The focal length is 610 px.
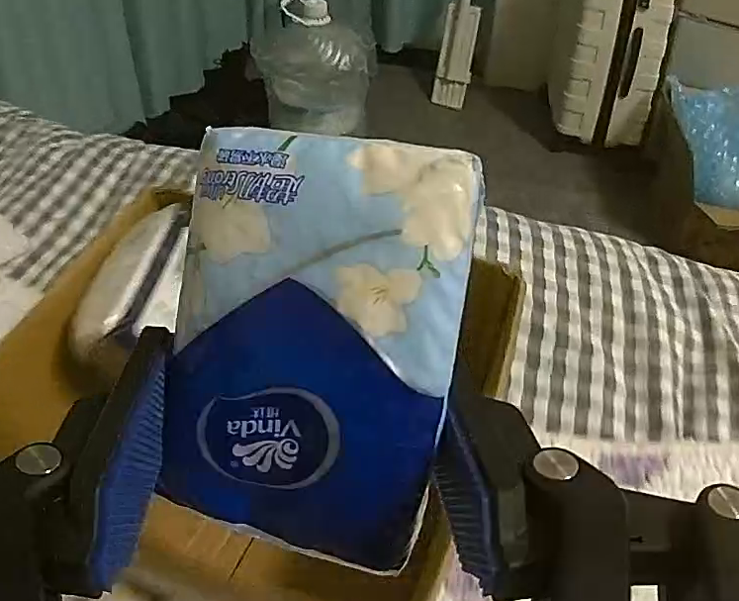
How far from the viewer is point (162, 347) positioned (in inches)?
4.13

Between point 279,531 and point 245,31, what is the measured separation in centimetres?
218.2

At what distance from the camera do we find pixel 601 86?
1526 millimetres

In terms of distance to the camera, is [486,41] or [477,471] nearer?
[477,471]

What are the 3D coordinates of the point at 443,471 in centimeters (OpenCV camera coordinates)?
(1.3, 2.9, 9.9)

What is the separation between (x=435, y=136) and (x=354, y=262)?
1.742m

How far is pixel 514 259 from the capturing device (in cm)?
44.0

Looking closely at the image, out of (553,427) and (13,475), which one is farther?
(553,427)

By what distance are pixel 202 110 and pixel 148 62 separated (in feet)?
0.799

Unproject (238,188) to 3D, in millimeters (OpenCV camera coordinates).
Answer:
(-22, -19, 101)

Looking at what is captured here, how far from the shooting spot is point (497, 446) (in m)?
0.089

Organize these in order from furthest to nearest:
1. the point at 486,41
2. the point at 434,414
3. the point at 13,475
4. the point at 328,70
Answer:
the point at 486,41 → the point at 328,70 → the point at 434,414 → the point at 13,475

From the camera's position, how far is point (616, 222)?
4.978 ft

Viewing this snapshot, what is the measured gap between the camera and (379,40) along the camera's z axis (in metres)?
2.032

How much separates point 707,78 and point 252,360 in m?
1.735

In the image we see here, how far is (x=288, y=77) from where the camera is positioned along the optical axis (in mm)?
1445

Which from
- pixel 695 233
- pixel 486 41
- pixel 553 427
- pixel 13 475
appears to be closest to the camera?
pixel 13 475

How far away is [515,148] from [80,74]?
4.020 feet

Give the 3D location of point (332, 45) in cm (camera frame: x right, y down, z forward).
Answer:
(-8.4, -63.0, 141.8)

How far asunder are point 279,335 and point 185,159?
45.3 centimetres

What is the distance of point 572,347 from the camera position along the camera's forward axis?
1.294 feet

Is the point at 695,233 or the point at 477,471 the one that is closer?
the point at 477,471

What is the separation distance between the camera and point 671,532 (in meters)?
0.075
